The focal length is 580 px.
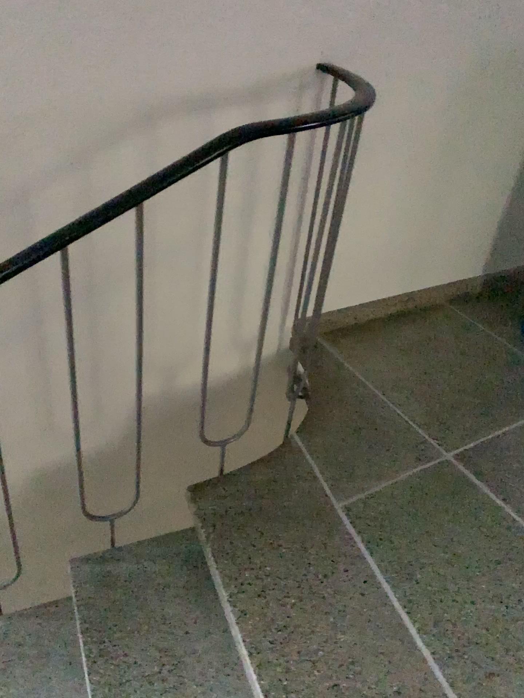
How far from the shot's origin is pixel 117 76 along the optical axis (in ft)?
4.37

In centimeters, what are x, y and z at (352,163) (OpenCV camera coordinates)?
(29, -56, 182)

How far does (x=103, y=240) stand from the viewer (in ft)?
5.06

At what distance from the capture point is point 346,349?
211 cm

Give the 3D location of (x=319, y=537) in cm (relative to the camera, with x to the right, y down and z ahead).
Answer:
(14, 48, 143)

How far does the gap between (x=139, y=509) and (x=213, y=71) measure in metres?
1.48

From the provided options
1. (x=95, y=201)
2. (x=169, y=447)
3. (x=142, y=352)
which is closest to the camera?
(x=95, y=201)

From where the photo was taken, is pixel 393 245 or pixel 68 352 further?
pixel 393 245

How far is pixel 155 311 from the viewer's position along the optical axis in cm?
173

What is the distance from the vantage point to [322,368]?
2.02 metres

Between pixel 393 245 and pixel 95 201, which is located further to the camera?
pixel 393 245

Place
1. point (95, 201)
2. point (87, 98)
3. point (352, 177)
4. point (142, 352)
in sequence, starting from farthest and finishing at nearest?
point (352, 177), point (142, 352), point (95, 201), point (87, 98)

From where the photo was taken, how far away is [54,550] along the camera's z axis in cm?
210

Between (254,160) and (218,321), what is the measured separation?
21.0 inches

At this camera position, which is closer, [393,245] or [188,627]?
[188,627]

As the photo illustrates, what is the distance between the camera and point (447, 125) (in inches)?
77.9

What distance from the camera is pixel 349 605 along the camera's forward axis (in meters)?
1.28

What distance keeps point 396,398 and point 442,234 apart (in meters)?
0.76

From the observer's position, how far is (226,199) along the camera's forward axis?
67.6 inches

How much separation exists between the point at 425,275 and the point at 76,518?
5.38 feet

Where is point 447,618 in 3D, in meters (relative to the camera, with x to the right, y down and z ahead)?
(0.41, 0.61, 1.28)

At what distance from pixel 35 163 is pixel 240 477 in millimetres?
933

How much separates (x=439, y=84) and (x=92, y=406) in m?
1.50
